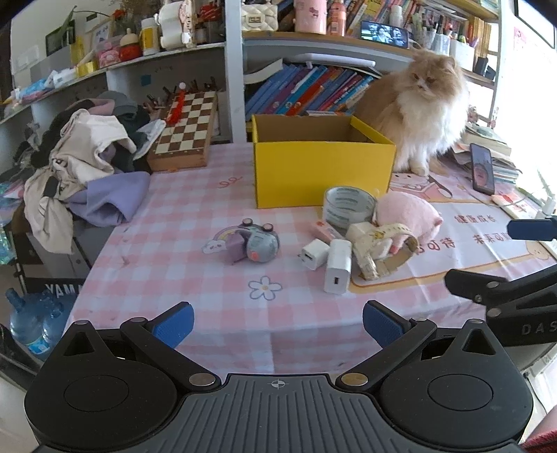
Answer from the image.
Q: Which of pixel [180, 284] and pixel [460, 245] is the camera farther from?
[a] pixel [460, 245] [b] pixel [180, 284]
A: [a] pixel [460, 245]
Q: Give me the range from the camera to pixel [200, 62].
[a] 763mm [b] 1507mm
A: [a] 763mm
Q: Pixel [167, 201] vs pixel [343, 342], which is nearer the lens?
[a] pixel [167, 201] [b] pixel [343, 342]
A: [b] pixel [343, 342]
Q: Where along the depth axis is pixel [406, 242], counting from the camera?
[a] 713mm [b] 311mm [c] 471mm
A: [b] 311mm
